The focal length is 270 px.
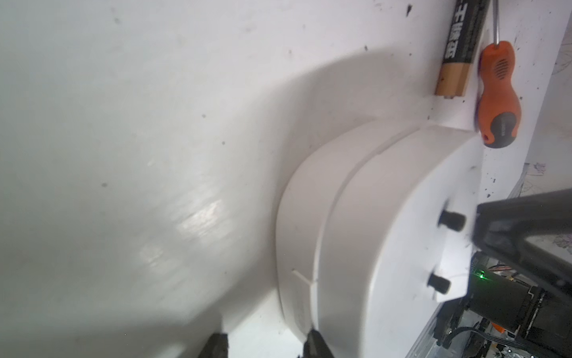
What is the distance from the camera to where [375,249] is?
0.237 ft

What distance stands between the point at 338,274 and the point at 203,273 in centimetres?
4.0

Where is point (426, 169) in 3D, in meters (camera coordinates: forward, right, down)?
(0.081, 0.040, -0.002)

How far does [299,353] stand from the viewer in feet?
0.439

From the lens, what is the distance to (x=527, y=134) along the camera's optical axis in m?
0.469

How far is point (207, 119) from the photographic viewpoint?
0.065 meters

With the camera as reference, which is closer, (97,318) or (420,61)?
(97,318)

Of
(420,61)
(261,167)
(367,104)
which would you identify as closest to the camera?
(261,167)

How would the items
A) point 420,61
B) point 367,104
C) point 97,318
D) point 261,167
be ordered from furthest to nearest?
1. point 420,61
2. point 367,104
3. point 261,167
4. point 97,318

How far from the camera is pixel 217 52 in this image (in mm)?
63

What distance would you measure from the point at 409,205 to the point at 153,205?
0.067 metres

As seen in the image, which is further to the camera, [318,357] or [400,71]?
[400,71]

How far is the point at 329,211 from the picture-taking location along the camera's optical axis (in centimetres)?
8.0

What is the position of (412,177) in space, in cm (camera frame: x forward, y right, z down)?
(7.9, 3.5, 0.0)

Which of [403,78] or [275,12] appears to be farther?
[403,78]

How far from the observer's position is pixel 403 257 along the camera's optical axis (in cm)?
8.3

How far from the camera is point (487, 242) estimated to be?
130mm

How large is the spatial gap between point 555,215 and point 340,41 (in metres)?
0.110

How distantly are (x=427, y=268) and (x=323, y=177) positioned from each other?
0.055 meters

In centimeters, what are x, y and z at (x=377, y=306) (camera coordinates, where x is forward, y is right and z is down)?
(7.9, 2.7, 3.5)

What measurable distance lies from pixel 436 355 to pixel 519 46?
0.407 metres

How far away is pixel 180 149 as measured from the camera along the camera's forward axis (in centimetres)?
6.2
